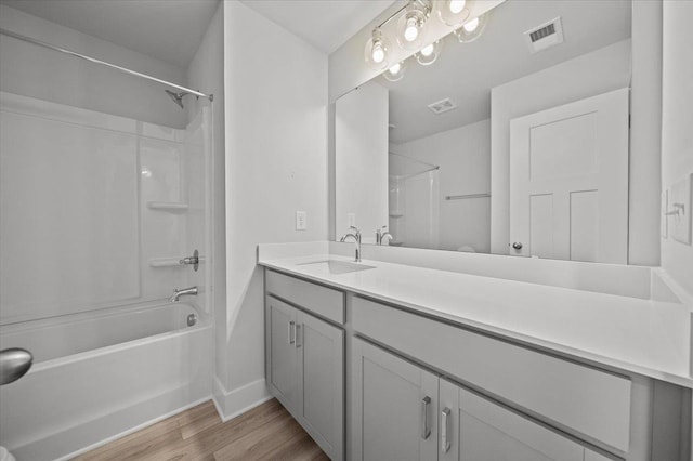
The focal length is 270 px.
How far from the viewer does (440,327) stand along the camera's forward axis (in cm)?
75

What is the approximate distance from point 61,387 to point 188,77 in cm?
227

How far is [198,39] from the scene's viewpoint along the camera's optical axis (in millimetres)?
1961

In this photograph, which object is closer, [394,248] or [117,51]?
[394,248]

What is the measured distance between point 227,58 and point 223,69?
0.23 feet

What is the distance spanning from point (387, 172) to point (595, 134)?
952mm

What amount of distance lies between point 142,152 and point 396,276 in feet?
7.08

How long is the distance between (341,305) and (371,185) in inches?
36.7

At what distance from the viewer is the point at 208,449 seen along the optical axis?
1.30 m

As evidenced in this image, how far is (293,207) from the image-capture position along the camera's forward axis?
72.4 inches

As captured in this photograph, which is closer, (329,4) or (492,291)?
(492,291)

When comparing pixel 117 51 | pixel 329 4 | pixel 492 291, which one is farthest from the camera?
pixel 117 51

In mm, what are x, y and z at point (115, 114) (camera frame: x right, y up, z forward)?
(-1758, 885, 2049)

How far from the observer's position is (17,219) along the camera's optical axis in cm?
167

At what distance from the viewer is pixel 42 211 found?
1756 mm

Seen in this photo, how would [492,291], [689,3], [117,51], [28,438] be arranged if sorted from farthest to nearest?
[117,51] → [28,438] → [492,291] → [689,3]

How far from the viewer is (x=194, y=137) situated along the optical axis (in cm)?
199

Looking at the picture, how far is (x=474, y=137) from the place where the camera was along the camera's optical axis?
122cm

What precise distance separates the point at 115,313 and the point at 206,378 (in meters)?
0.92

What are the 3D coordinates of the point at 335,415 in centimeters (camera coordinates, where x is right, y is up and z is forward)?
(-5, -75, 109)

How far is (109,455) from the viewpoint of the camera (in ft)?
4.16

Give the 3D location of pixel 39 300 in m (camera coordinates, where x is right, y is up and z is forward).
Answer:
(-1.97, -0.45, 1.73)

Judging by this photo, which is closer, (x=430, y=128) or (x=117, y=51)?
(x=430, y=128)
